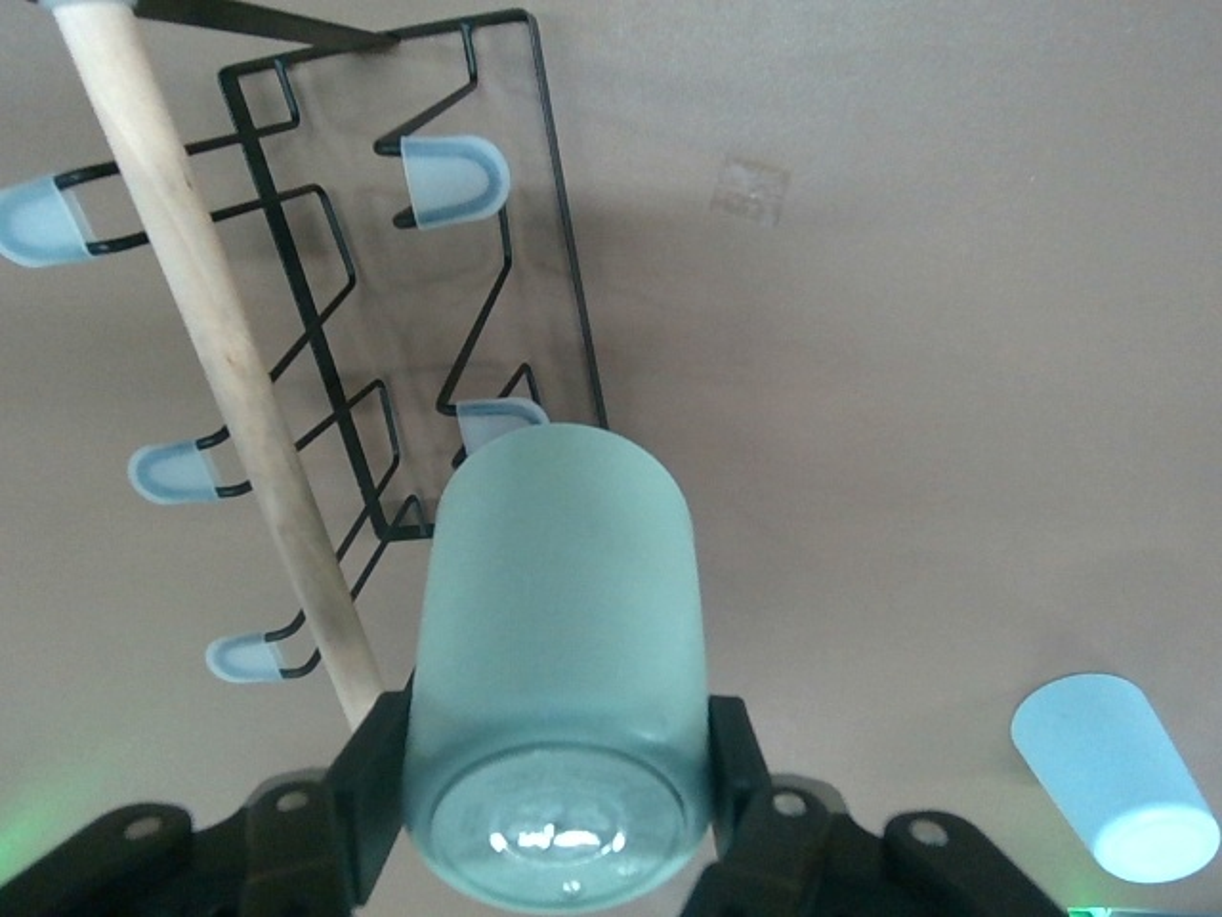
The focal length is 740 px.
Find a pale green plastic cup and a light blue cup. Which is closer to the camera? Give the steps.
Pale green plastic cup: pixel (556, 669), depth ≈ 12.9 cm
Light blue cup: pixel (1112, 774), depth ≈ 36.7 cm
Depths: 12.9 < 36.7
Closer: pale green plastic cup
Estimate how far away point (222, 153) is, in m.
0.319
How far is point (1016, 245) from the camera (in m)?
0.317
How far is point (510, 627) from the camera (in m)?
0.138
